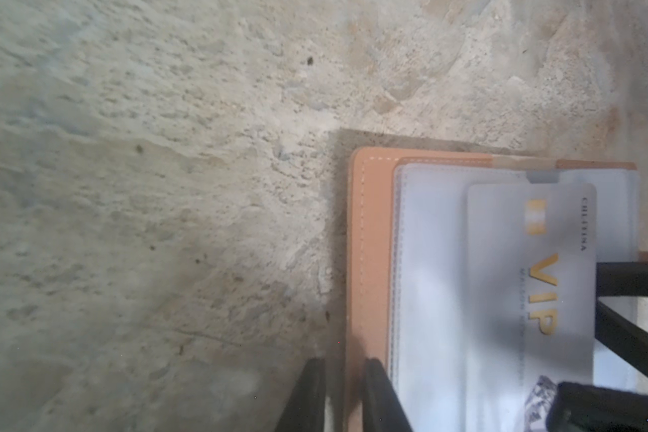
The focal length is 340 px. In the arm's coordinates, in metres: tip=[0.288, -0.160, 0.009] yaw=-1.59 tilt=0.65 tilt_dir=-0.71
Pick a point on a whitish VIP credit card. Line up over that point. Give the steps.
Whitish VIP credit card: at (533, 304)
Spot straight below the gripper: (338, 370)
Gap right in the image ≈ 0.071 m
Gap up in the image ≈ 0.010 m
Image right, in the arm's axes = (cos(yaw), sin(yaw)) = (cos(-1.59), sin(-1.59)) = (-0.019, -1.000)
Image up, in the arm's axes = (-sin(yaw), cos(yaw)) = (1.000, -0.019)
Move = gap right * image right + gap up * image up = 0.071 * (-0.019, -1.000) + 0.010 * (1.000, -0.019) = (0.009, -0.071) m
Goal = tip + move = (0.288, -0.160) + (0.009, -0.071) = (0.297, -0.231) m
Distance to move = sqrt(0.009^2 + (-0.071)^2) = 0.072 m
Lined up to begin with (within 0.02 m)? 0.072 >= 0.02, so no
